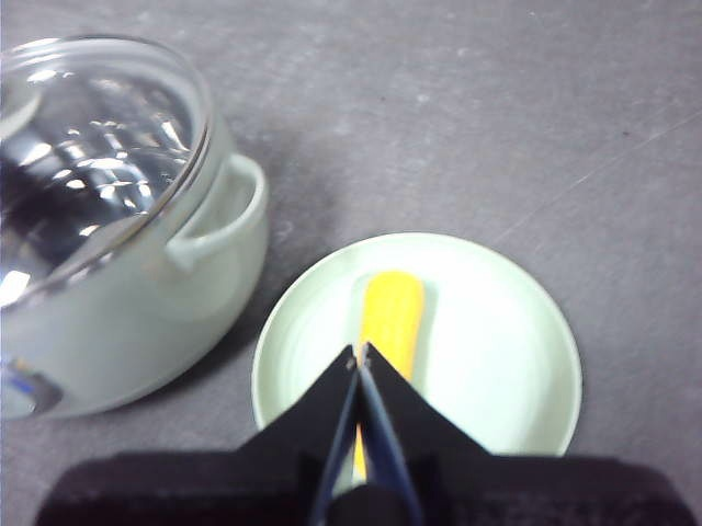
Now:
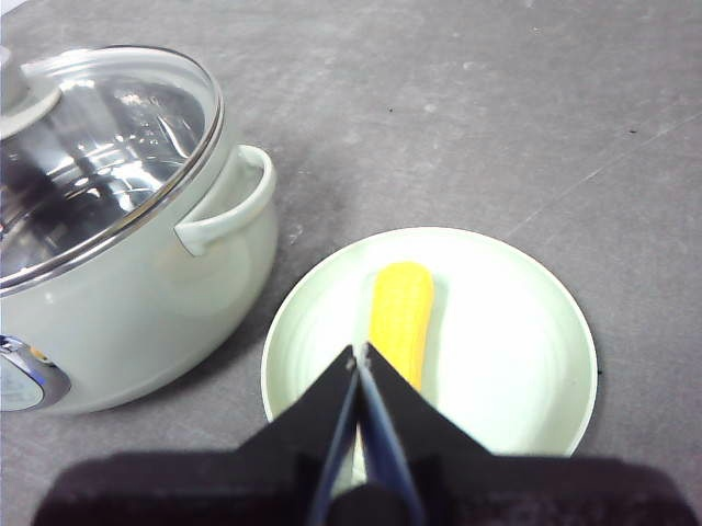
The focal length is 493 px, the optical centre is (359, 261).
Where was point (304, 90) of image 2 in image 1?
[293, 71]
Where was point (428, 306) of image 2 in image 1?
[418, 316]
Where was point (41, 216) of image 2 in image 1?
[21, 210]
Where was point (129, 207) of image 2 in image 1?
[114, 199]
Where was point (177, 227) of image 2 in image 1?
[170, 244]
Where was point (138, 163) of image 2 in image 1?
[122, 154]
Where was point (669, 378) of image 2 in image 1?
[647, 392]
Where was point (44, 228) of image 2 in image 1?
[26, 223]
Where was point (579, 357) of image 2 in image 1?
[564, 372]
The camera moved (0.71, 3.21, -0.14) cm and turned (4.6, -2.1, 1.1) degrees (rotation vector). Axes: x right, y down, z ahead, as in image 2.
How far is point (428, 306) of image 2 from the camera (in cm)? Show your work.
Same point in image 1: (418, 316)
Lens distortion: small
Without the rotation = (418, 316) rotated by (-4.6, 2.1, -1.1) degrees = (439, 356)
Shift in y = 356 − 306 = 50 px
Pixels from centre = 356 − 261 = 95 px
Depth = (focal length × move down − pixels from centre × move ahead) ÷ shift = (493 × 3.21 − 95 × (-0.14)) ÷ 50 = (1582.53 − (-13.3)) ÷ 50 = 1595.83 ÷ 50 = 31.9 cm
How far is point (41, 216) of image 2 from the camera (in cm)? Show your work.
Same point in image 1: (21, 210)
Lens distortion: small
Without the rotation = (21, 210) rotated by (-4.6, 2.1, -1.1) degrees = (48, 257)
Shift in y = 257 − 216 = 41 px
Pixels from centre = 257 − 261 = -4 px
Depth = (focal length × move down − pixels from centre × move ahead) ÷ shift = (493 × 3.21 − (-4) × (-0.14)) ÷ 41 = (1582.53 − 0.56) ÷ 41 = 1581.97 ÷ 41 = 38.6 cm
